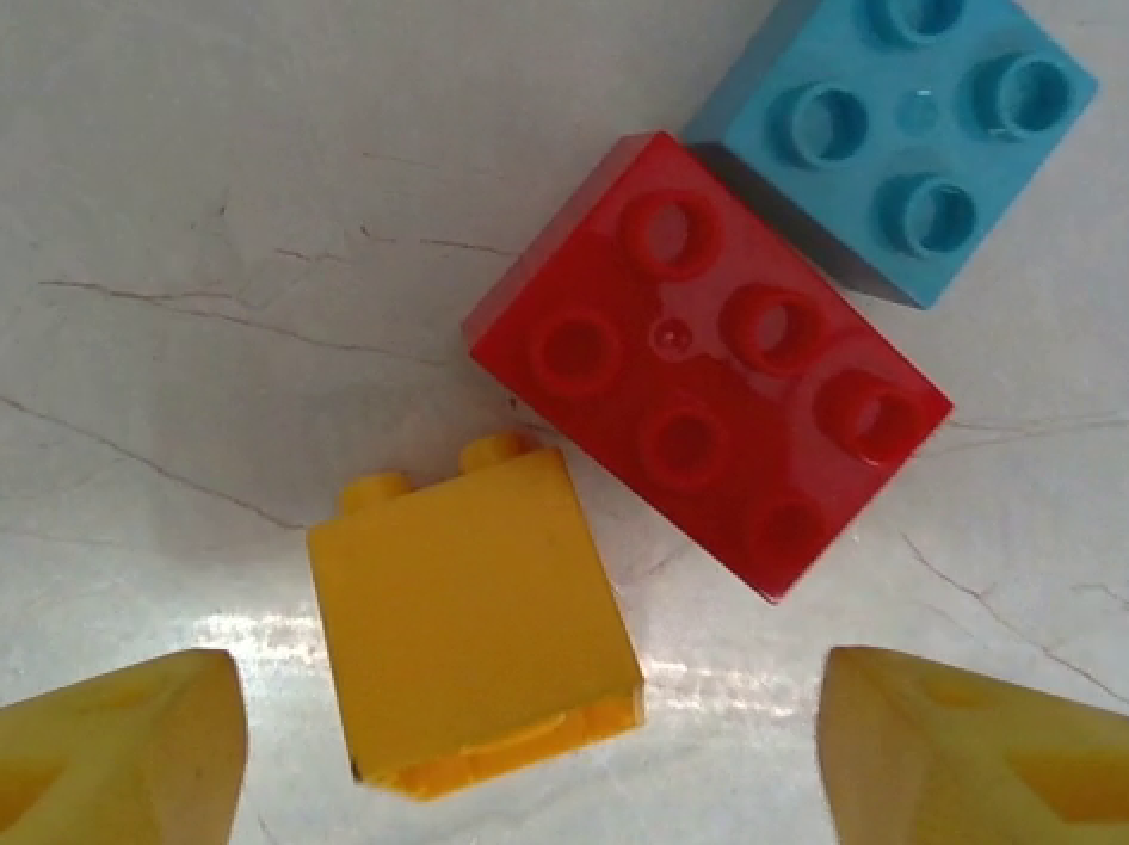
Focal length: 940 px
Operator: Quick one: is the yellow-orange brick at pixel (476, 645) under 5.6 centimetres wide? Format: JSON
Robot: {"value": true}
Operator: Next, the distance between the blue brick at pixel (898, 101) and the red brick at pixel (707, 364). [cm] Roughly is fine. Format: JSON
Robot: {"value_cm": 3}
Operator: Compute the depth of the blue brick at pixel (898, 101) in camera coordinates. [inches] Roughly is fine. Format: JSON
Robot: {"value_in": 4}
